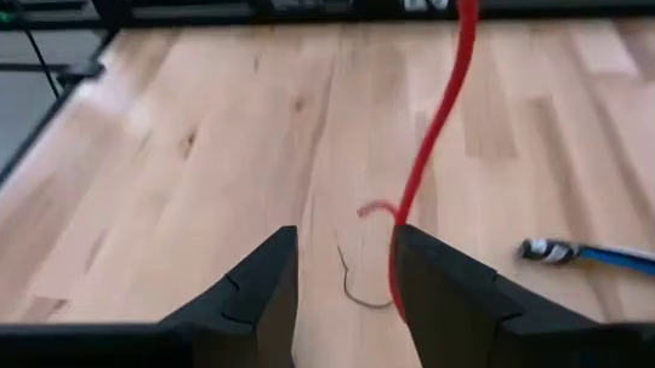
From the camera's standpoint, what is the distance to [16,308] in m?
0.29

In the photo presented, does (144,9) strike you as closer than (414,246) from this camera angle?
No

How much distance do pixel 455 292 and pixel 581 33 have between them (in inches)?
19.66

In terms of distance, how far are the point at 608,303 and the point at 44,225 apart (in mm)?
452

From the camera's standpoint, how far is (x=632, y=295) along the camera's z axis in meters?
0.27

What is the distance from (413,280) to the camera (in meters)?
0.09

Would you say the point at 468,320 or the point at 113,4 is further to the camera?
the point at 113,4

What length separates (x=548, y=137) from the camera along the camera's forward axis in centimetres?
36.3

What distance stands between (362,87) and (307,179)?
134 mm

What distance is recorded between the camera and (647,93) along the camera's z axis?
1.269 feet

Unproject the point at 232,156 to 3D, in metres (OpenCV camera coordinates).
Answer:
(-0.093, -0.027, 0.377)

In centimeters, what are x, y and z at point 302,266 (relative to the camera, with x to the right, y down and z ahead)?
(-2.0, 6.4, 30.2)

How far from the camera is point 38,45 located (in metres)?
0.54

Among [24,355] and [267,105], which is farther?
[267,105]

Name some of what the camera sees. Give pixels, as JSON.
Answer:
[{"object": "red cord", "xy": [434, 122]}]

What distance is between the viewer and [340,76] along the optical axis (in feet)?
1.44

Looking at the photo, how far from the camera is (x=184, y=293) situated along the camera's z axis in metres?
0.29

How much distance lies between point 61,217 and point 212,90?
202 millimetres
